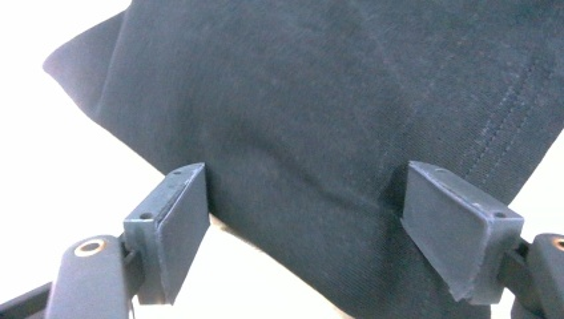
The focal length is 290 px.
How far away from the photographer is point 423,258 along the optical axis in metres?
0.096

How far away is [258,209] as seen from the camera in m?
0.120

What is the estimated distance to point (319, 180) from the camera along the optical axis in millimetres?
111

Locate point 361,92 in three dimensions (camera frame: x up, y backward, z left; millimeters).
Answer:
(26, -113, -32)

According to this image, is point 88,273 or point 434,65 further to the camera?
point 434,65

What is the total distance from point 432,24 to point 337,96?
4.9 centimetres

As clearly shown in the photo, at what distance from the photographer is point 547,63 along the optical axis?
0.335 feet

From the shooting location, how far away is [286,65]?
122 millimetres

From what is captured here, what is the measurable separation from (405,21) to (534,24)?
0.046 m

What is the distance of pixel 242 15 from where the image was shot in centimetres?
13.3

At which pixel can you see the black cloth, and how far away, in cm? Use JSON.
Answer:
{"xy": [333, 120], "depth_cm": 11.3}

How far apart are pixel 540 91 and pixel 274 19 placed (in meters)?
0.106

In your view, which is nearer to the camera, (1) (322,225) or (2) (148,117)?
(1) (322,225)

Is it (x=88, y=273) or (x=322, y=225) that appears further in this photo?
(x=322, y=225)

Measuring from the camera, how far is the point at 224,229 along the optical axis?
125mm

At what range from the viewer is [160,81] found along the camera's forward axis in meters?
0.141

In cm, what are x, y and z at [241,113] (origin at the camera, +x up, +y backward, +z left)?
(1.9, -12.2, 1.7)
